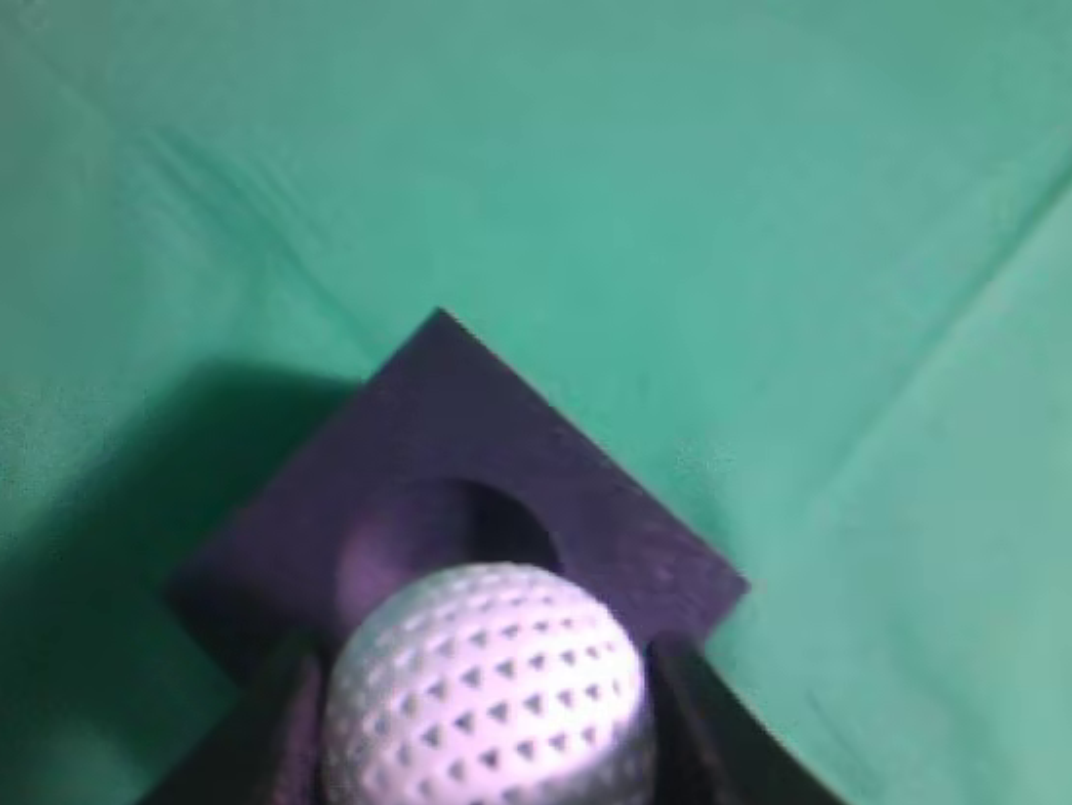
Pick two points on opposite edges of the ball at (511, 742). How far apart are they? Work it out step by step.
True size ≈ 3.4 cm
Edge pixels: (325, 742), (653, 742)
Size in the image = 653 - 325 = 328 px
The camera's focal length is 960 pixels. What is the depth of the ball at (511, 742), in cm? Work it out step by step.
Distance = focal length · true size / size in the image = 960 · 3.4 / 328 = 10.0 cm
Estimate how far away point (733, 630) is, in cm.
26.2
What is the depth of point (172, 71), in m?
0.313
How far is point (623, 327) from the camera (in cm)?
28.3
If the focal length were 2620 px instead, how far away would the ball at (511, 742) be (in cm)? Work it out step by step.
Distance = focal length · true size / size in the image = 2620 · 3.4 / 328 = 27.2 cm
